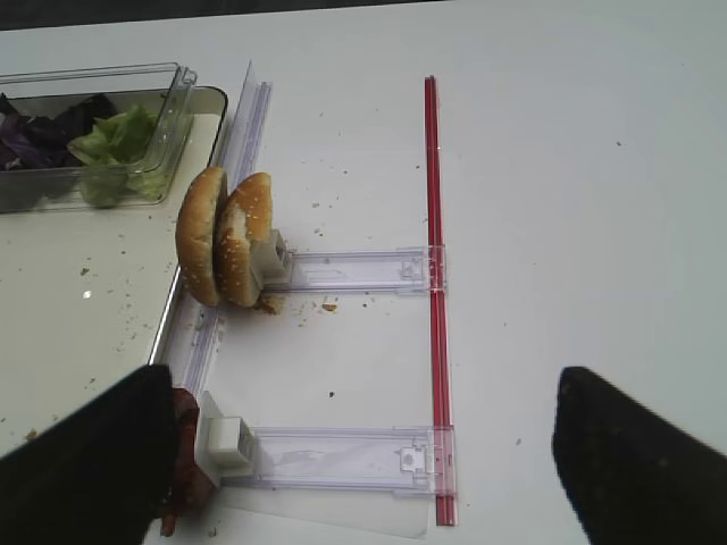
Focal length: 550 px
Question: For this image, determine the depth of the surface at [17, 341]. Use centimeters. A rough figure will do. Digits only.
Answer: 39

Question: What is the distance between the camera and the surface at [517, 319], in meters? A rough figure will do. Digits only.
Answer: 0.37

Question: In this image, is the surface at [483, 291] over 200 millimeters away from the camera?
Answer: Yes

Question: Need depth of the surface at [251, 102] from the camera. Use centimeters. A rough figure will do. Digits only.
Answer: 53

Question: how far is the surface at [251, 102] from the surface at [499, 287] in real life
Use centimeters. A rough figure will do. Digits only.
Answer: 30

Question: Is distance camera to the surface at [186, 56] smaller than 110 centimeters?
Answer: Yes

